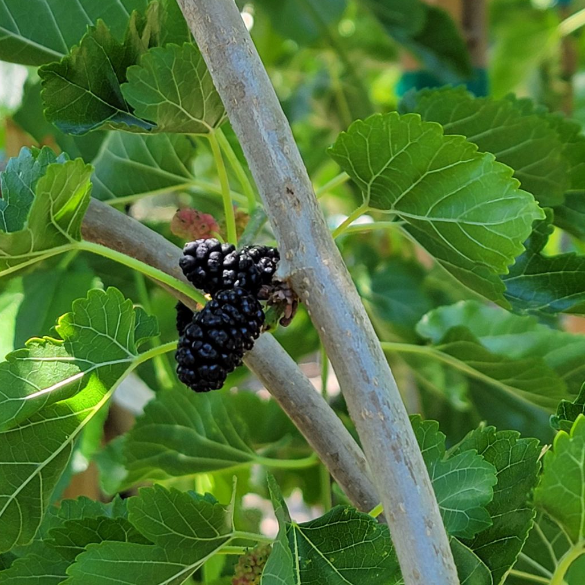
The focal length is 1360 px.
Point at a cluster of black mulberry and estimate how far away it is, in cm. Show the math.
Pixel: (224, 309)
Endpoints: (199, 391), (237, 250)
Span in pixels = sqrt((237 - 199)^2 + (391 - 250)^2) = 146 px
Actual span: about 3.1 cm
Depth = focal length * actual span / span in pixels = 1360 * 3.1 / 146 = 28.9 cm
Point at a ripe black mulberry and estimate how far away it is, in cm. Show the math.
Pixel: (218, 339)
Endpoints: (187, 384), (250, 294)
Span in pixels = sqrt((250 - 187)^2 + (384 - 294)^2) = 110 px
Actual span: about 2.3 cm
Depth = focal length * actual span / span in pixels = 1360 * 2.3 / 110 = 28.4 cm
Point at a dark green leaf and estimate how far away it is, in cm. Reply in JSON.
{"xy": [45, 416], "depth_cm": 30.1}
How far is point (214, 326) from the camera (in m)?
0.282
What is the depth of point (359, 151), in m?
0.307
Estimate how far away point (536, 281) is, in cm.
36.7
